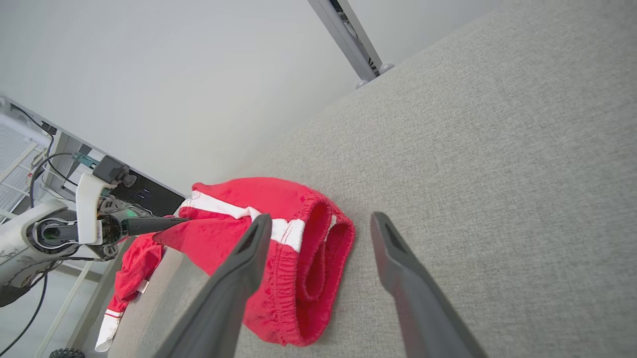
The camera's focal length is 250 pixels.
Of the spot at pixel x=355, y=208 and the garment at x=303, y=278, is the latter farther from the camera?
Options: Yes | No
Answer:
No
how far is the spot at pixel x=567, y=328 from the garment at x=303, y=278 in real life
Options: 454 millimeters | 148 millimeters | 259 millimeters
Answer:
148 millimeters
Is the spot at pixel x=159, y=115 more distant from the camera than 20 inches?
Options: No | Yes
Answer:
Yes
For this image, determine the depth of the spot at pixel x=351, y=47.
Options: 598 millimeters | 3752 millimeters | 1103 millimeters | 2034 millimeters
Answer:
598 millimeters
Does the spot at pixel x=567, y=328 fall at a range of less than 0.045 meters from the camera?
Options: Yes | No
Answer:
No
